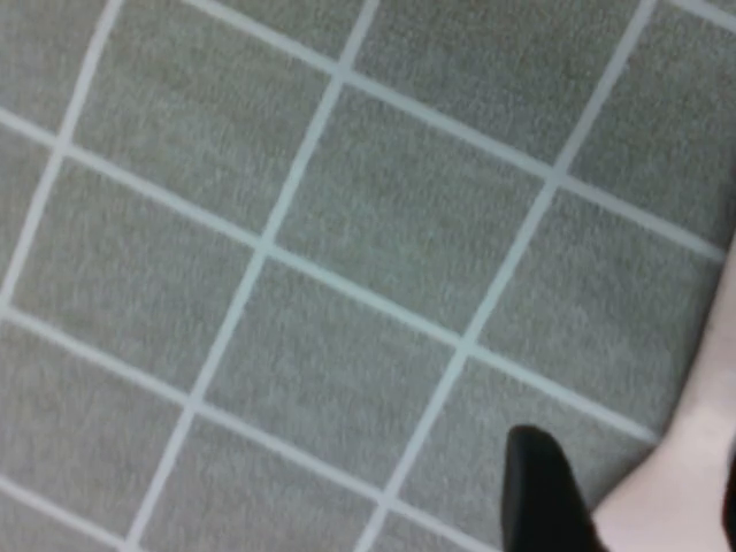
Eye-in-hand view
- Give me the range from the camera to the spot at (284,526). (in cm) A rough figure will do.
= 16
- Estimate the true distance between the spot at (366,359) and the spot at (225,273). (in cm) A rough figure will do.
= 4
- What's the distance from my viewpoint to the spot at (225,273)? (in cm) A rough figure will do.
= 15
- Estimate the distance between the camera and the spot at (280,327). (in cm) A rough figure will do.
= 15
